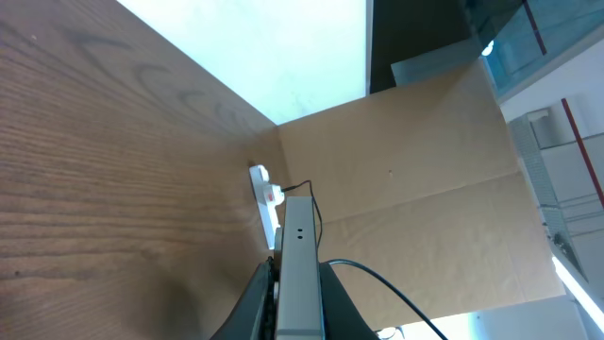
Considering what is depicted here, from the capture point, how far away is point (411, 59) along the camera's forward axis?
111.0 centimetres

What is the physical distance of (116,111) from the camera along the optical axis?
359mm

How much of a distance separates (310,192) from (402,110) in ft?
1.444

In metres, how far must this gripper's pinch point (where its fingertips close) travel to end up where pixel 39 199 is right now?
0.261

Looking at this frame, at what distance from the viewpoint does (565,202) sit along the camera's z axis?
2830 mm

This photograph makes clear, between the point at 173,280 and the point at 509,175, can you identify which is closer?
the point at 173,280

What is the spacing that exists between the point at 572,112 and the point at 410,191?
2.673 meters

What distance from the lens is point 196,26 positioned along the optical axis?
20.52 inches

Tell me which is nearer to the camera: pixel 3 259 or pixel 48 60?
pixel 3 259

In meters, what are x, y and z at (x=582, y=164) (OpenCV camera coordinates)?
(2.564, -0.052, 2.797)

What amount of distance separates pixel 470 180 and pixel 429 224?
19.8 cm

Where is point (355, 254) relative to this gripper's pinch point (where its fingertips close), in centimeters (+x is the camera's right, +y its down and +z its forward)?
(18.1, 26.4, 99.2)

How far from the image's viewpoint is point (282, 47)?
651 millimetres

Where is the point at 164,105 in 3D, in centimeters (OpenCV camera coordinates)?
(-21.3, -9.9, 46.6)

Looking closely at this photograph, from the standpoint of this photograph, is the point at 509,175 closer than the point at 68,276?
No

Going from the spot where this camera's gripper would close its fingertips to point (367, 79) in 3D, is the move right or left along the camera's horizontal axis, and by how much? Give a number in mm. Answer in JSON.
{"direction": "right", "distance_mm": 201}

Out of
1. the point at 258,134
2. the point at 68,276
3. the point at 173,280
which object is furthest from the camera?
the point at 258,134

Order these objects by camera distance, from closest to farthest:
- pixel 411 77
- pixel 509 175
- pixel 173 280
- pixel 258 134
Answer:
pixel 173 280
pixel 258 134
pixel 509 175
pixel 411 77

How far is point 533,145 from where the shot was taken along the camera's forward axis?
2.921 m

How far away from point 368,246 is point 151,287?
0.854m

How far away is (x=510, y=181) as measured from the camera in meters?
0.999

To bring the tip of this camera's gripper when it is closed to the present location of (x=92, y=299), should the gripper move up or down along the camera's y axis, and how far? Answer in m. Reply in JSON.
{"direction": "down", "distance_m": 0.080}

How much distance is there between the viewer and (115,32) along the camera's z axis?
0.399 meters

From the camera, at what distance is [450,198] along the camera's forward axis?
103.7 centimetres

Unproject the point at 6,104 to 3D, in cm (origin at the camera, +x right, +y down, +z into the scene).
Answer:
(-23.7, -5.2, 24.1)

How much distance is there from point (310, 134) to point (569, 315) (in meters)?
3.152

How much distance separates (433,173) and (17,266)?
1.059m
